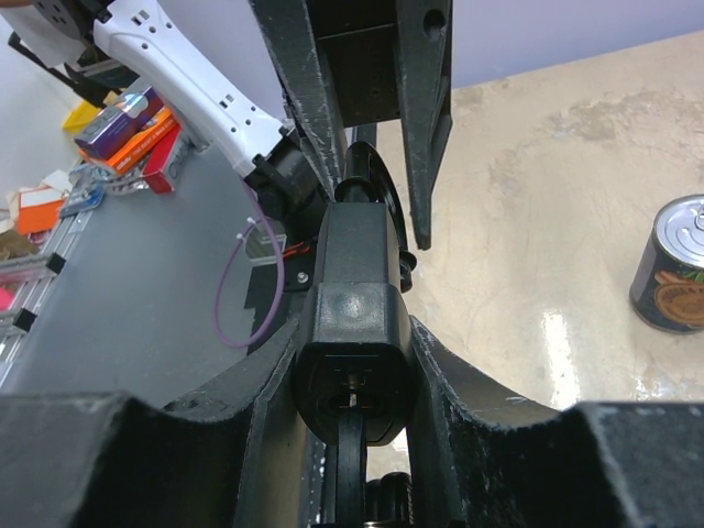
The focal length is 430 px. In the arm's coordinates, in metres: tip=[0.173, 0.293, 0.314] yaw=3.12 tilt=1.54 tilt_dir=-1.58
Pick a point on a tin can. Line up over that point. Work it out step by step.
Tin can: pixel (668, 283)
Spot straight below the gripper: (454, 492)
Gap right in the image ≈ 0.196 m
Gap up in the image ≈ 0.127 m
Image right, in the arm's axes = (cos(yaw), sin(yaw)) = (cos(3.12), sin(3.12)) = (-1.000, 0.022)
Image up, in the arm's axes = (-sin(yaw), cos(yaw)) = (-0.022, -1.000)
Move = gap right × image right + gap up × image up = 0.196 × (-1.000, 0.022) + 0.127 × (-0.022, -1.000) = (-0.199, -0.123) m
Target = tip + move = (0.173, 0.293) + (-0.199, -0.123) = (-0.026, 0.170) m
Length of the move = √((-0.199)² + (-0.123)²) = 0.234 m
Lined up already (within 0.02 m)? 0.234 ≥ 0.02, so no
